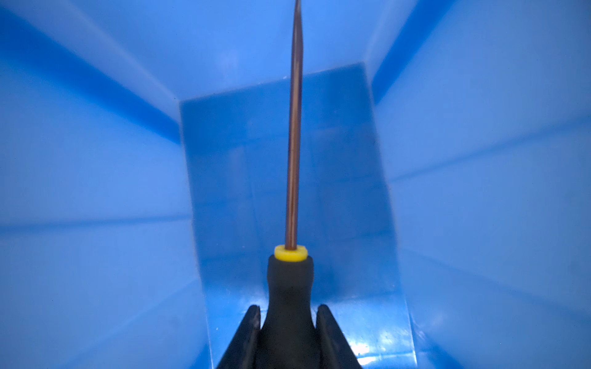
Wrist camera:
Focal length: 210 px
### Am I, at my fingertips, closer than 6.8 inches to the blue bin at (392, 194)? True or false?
true

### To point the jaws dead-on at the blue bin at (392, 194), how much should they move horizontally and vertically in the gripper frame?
right 2.4 inches / up 1.2 inches

